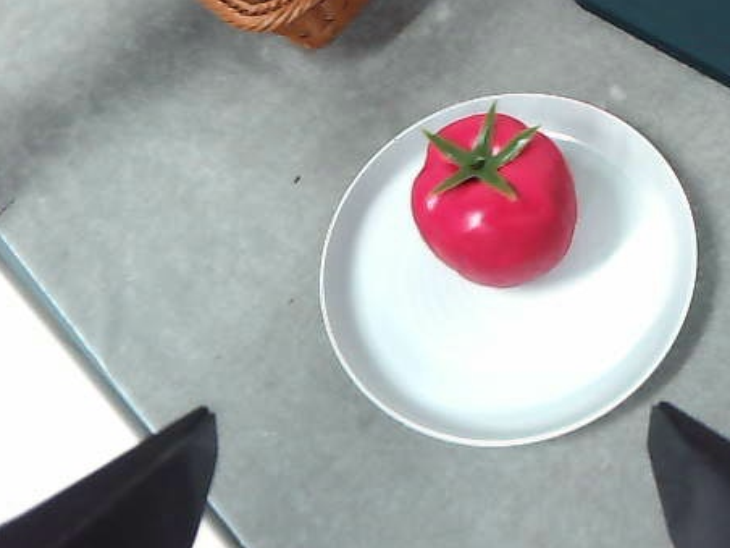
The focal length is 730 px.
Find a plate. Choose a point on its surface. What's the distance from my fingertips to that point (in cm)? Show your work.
Where the fingertips would meet: at (438, 428), depth: about 12.3 cm
Plate: at (436, 354), depth: about 36.1 cm
Forward = object depth - fingertip depth = 36.1 - 12.3 = 23.8 cm
Right of the fingertips: about 0.1 cm
Down from the fingertips: about 2.1 cm
Distance = sqrt(forward^2 + right^2 + down^2) = sqrt(23.8^2 + 0.1^2 + 2.1^2) = 23.9 cm
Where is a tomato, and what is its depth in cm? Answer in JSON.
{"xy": [496, 199], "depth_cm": 31.5}
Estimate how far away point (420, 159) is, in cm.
40.4
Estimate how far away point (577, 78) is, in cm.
40.6
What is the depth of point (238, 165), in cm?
44.9
